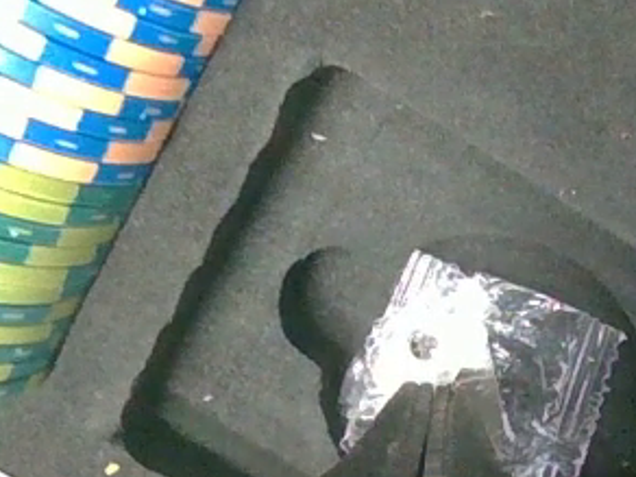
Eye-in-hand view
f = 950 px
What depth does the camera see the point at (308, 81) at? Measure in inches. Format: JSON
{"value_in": 5.1}
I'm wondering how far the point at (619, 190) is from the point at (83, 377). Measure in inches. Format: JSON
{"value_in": 3.2}
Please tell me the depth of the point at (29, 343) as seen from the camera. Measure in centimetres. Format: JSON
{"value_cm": 13.9}
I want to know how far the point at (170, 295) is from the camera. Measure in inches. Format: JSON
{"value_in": 5.4}
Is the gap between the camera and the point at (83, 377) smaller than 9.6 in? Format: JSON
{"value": true}
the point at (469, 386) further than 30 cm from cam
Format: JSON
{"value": false}
